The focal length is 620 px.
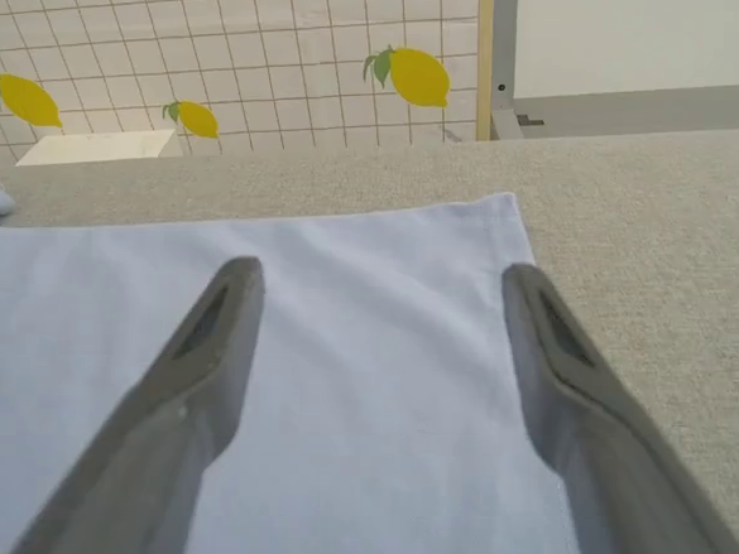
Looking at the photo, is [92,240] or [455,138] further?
[455,138]

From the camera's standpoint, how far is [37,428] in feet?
0.770

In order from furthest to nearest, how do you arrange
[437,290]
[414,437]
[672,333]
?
[437,290] → [672,333] → [414,437]

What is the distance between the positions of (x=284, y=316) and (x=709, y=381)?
0.537ft

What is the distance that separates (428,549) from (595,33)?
97.4 cm

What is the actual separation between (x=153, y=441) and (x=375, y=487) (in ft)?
0.464

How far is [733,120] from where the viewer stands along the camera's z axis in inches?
41.40

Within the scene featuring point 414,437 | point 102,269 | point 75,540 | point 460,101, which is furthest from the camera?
point 460,101

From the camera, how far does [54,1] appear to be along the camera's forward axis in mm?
818

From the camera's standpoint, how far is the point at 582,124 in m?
1.061

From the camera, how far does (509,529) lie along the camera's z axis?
191 millimetres

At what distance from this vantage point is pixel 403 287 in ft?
0.907

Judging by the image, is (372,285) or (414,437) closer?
(414,437)

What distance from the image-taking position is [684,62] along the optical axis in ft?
3.259

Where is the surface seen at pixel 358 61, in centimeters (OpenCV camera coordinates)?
(-1.4, -30.1, 84.7)

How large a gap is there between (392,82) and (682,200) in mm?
609

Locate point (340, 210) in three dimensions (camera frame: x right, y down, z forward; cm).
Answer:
(-1.5, -3.6, 33.4)

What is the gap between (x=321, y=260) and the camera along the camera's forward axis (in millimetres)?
296

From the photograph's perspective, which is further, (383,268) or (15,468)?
(383,268)

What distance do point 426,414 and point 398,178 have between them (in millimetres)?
173

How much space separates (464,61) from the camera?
2.745ft

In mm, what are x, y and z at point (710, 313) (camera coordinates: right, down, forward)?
(136, 14, 252)

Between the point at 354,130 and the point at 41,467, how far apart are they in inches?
29.54
